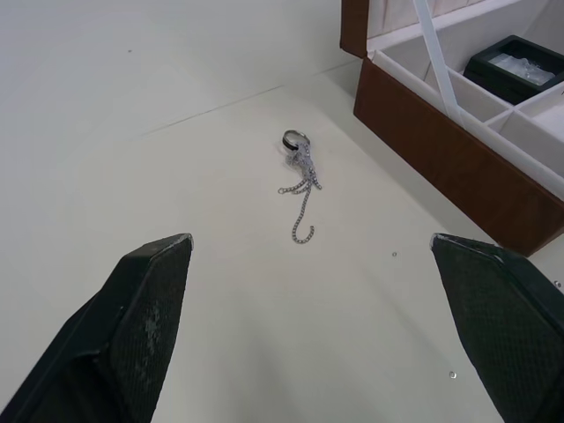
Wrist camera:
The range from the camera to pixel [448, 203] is 9.6 inches.
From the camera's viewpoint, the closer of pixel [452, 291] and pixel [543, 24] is pixel [452, 291].
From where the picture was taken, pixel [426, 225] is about 9.2 inches away.
